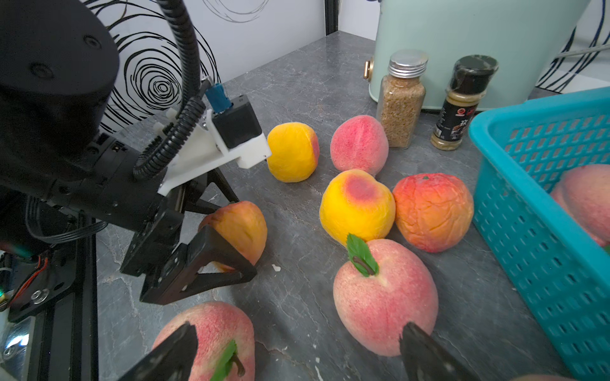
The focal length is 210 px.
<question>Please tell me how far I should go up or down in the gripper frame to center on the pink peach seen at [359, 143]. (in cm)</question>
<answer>up: 2.1 cm</answer>
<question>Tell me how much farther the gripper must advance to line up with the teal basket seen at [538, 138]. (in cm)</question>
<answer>roughly 13.8 cm</answer>
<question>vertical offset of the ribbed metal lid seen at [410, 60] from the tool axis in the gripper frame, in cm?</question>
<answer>up: 10.3 cm</answer>
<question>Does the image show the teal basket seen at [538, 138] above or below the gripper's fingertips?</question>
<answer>above</answer>
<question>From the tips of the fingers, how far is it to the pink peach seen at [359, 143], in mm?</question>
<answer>roughly 199 mm</answer>
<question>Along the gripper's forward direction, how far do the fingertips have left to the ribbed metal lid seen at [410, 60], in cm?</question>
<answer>roughly 22.2 cm</answer>
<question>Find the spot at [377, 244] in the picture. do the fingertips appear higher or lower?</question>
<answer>lower</answer>
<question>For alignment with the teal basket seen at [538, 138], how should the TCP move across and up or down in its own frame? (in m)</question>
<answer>right: 0.224 m, then up: 0.039 m</answer>
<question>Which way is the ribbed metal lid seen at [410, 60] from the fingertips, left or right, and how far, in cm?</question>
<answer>right: 12.7 cm</answer>
